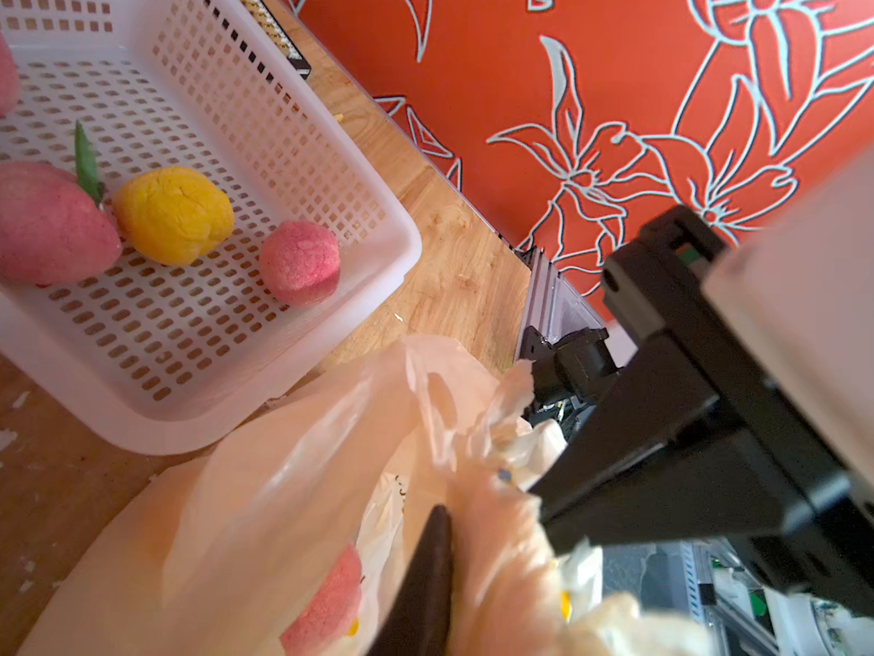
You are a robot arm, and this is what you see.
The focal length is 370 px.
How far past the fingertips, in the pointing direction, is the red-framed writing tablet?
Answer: I don't see the red-framed writing tablet anywhere in the frame.
